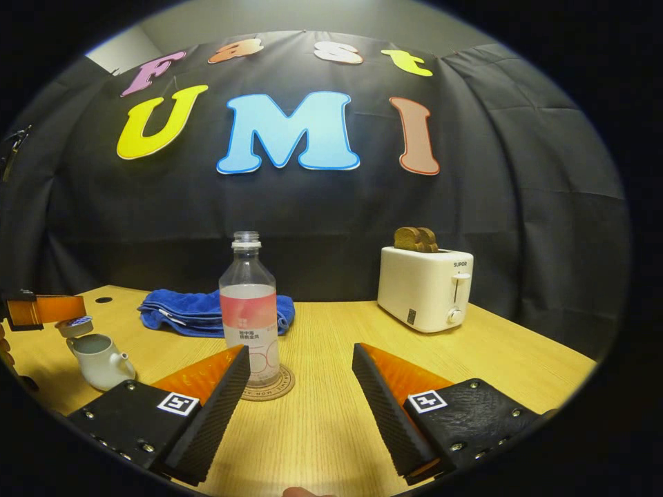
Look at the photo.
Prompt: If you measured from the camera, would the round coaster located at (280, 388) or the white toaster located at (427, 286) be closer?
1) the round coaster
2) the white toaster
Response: 1) the round coaster

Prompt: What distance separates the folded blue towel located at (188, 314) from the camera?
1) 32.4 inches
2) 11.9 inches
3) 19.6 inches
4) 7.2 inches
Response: 2) 11.9 inches

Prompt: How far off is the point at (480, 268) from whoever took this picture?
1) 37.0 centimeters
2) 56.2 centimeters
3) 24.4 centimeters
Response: 2) 56.2 centimeters

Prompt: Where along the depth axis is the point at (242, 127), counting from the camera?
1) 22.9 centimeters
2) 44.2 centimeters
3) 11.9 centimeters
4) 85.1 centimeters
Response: 2) 44.2 centimeters

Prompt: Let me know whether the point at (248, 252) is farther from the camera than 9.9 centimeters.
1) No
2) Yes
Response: 2) Yes

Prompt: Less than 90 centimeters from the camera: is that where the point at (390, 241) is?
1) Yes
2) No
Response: 1) Yes

